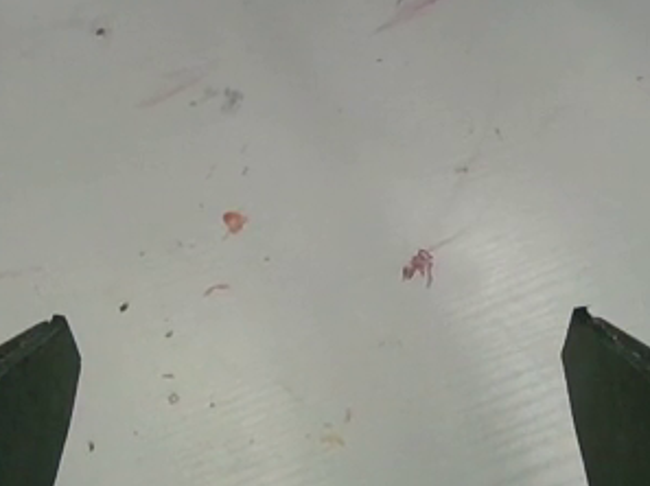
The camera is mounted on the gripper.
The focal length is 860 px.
- Which is the more distant of the spot at pixel (128, 482) and the spot at pixel (14, 290)?
[A] the spot at pixel (14, 290) [B] the spot at pixel (128, 482)
- A
- How much distance separates the camera from the spot at pixel (226, 281)?
[A] 12.3 cm [B] 68.5 cm [C] 38.7 cm [D] 21.8 cm
- C
- So how far away from us is the spot at pixel (178, 417) in this picture?
[A] 36.0 cm [B] 63.3 cm
- A
- Camera distance of the spot at pixel (605, 174)?
[A] 35.9 cm [B] 21.5 cm
- A
- What's the z-distance of the spot at pixel (467, 226) from the camera?
[A] 21.5 cm [B] 106.1 cm [C] 62.3 cm [D] 36.6 cm
- D
- Please estimate how far the spot at pixel (226, 281) lies from the spot at pixel (605, 174).
[A] 17.1 cm [B] 33.9 cm [C] 8.6 cm
- A
